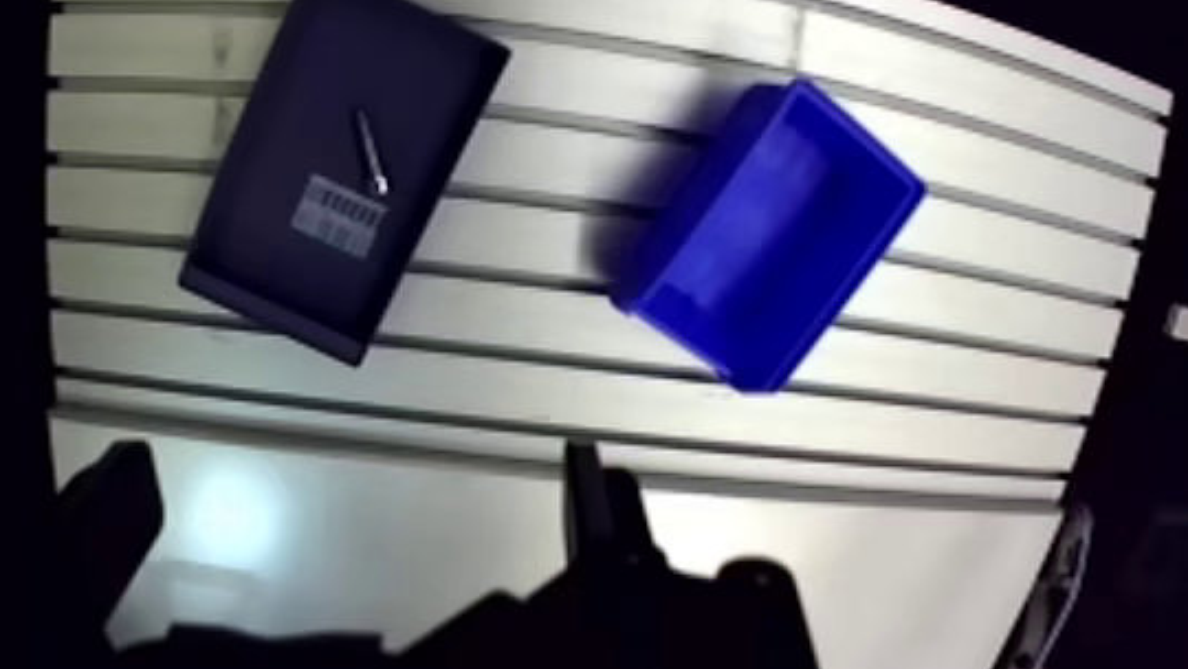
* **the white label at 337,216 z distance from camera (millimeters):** 496
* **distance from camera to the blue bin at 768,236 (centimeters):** 51.2
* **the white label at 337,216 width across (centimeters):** 5.0
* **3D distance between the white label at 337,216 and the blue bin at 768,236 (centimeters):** 26.8
